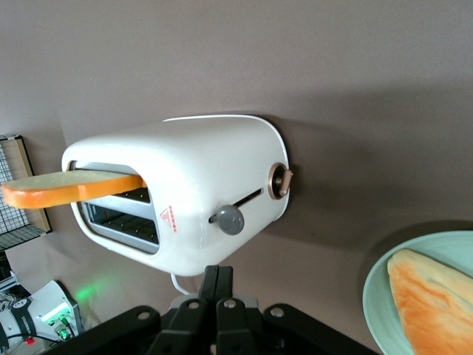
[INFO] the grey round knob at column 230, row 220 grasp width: 2cm
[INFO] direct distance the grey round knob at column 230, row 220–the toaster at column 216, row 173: 4cm
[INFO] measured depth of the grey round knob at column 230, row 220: 21cm
